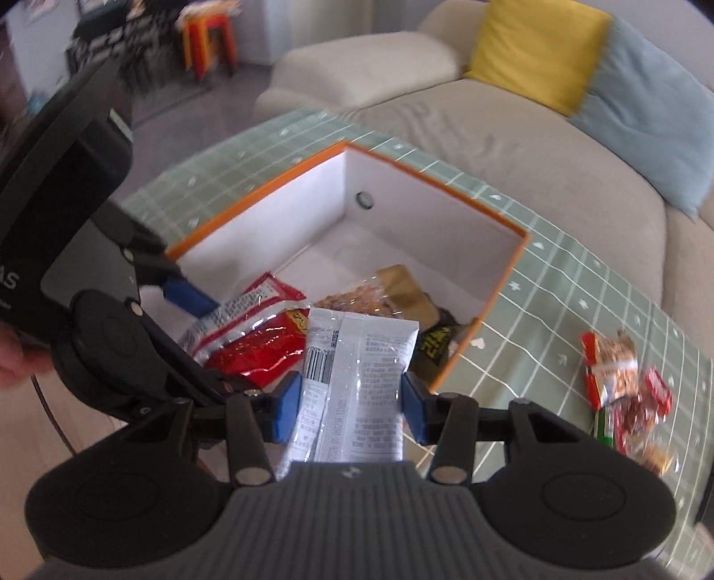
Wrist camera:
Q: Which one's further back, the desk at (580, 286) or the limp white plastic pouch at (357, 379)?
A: desk
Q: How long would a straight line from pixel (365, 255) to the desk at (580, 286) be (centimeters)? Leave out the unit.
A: 29.0
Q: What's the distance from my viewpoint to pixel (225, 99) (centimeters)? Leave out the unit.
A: 166.6
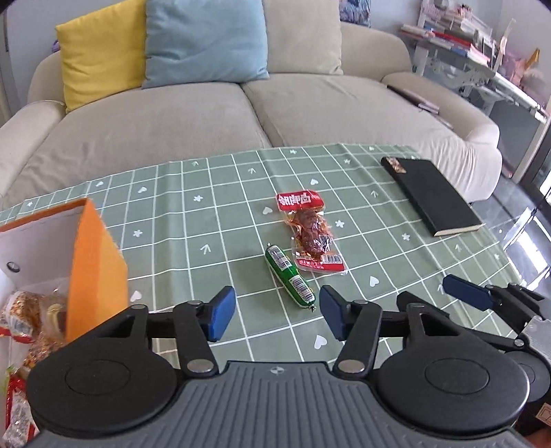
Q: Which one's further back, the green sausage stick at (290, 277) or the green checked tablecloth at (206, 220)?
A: green checked tablecloth
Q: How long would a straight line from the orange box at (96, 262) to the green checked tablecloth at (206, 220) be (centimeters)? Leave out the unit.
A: 17.2
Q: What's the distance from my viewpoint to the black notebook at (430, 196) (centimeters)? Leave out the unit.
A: 40.5
